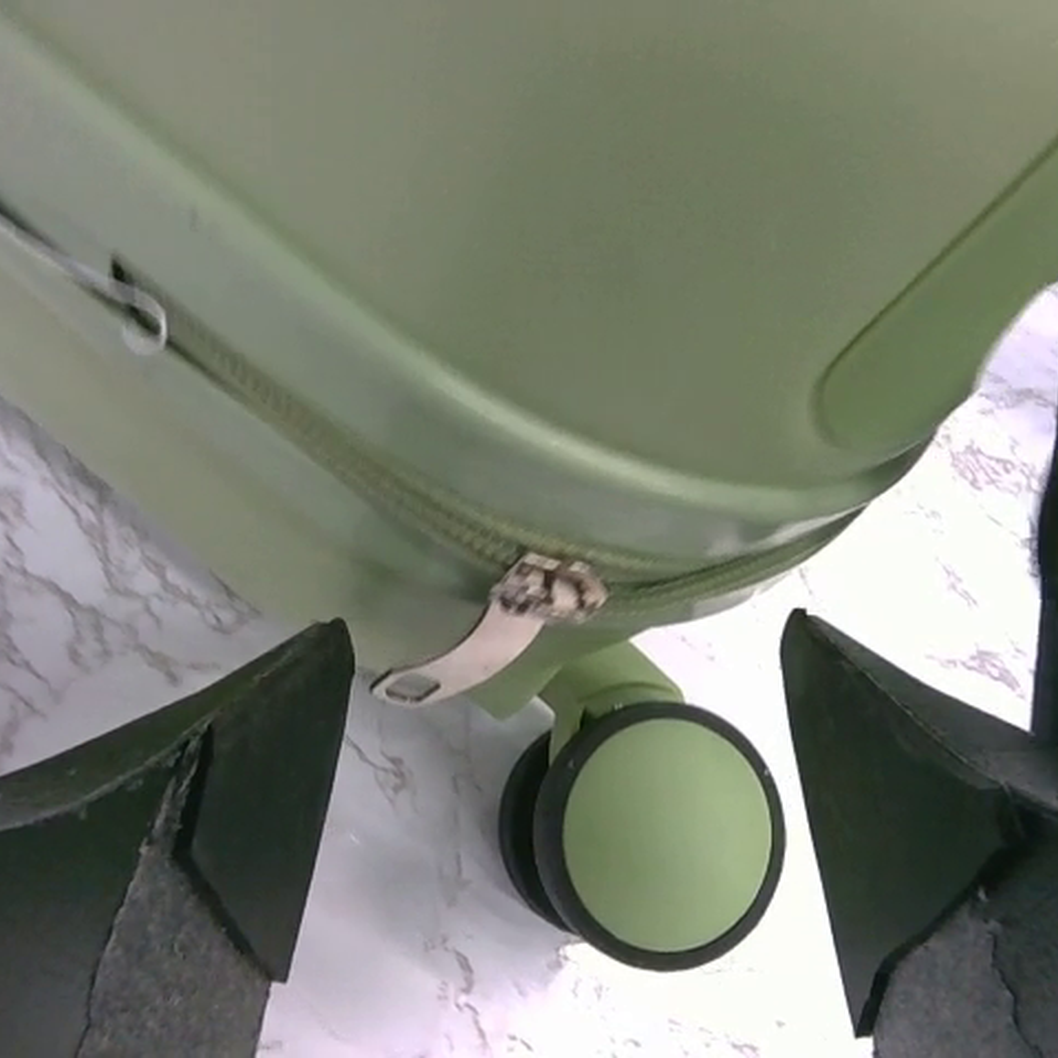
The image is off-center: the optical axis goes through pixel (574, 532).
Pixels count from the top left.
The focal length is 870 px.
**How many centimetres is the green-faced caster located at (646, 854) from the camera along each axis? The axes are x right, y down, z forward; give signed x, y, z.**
1.4, 6.3, 16.8

